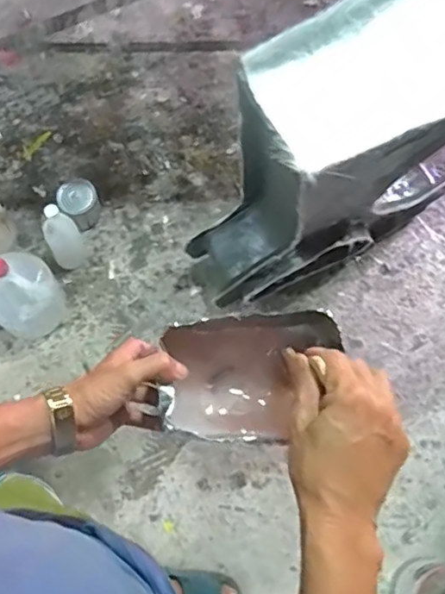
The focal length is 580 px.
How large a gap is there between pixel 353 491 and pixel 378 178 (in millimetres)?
663

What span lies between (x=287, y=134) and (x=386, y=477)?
0.389 metres

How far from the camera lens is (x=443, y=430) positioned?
141.9cm

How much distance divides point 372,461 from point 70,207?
1166 mm

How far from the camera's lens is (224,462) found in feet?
4.549

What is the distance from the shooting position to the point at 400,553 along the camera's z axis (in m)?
1.330

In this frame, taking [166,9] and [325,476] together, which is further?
[166,9]

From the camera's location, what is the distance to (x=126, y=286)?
1480 mm

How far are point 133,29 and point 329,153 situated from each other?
1.280 metres

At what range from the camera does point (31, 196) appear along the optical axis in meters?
1.522

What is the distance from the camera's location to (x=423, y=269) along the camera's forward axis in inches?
59.91

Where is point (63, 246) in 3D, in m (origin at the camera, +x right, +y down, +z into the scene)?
(-0.400, -0.126, 1.411)

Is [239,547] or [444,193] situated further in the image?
[444,193]

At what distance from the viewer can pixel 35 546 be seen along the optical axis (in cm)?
39.6

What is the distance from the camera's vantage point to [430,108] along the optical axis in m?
0.665

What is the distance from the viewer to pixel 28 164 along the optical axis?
1542mm

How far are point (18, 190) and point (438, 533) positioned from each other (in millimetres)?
1301

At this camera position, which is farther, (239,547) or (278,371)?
(239,547)

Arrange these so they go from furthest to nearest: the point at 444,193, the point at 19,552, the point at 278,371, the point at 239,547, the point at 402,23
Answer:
the point at 444,193
the point at 239,547
the point at 402,23
the point at 278,371
the point at 19,552

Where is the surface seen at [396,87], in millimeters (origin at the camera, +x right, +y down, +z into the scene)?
(191, -237, 675)

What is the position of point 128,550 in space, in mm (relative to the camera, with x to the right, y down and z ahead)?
(-100, 262, 609)

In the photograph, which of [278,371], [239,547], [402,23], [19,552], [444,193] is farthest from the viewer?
[444,193]

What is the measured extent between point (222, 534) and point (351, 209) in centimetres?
75.9
